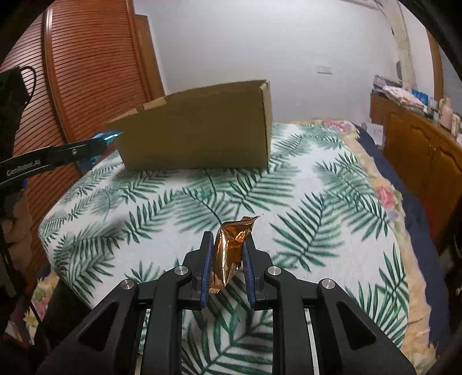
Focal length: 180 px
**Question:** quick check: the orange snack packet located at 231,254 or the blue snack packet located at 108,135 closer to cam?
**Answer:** The orange snack packet

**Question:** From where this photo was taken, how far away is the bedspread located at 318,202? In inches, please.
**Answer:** 7.8 inches

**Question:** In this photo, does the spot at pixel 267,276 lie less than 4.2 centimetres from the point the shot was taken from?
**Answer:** No

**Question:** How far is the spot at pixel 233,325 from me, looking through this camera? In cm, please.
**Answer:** 10.9 centimetres

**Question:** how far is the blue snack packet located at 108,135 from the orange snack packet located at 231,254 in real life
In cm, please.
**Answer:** 17.6 centimetres

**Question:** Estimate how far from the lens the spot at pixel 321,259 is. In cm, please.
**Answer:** 13.9 centimetres

